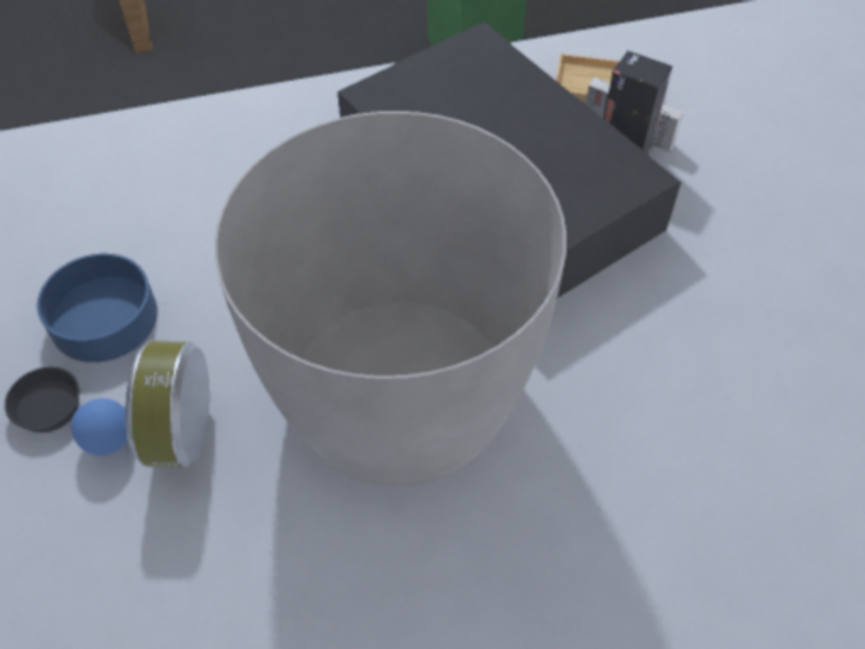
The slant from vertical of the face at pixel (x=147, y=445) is 19°.
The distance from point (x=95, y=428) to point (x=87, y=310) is 5.3 inches.
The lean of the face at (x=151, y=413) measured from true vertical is 51°.
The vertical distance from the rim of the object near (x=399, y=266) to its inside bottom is 6.8 inches.
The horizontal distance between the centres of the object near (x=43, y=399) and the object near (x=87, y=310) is 3.3 inches.
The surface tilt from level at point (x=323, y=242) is 81°.
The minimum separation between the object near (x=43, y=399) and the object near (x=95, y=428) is 0.4 inches.
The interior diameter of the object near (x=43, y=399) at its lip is 1.9 inches.
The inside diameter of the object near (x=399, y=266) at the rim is 7.9 inches.
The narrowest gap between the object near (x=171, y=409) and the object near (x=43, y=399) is 2.3 inches.
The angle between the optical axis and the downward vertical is 36°.
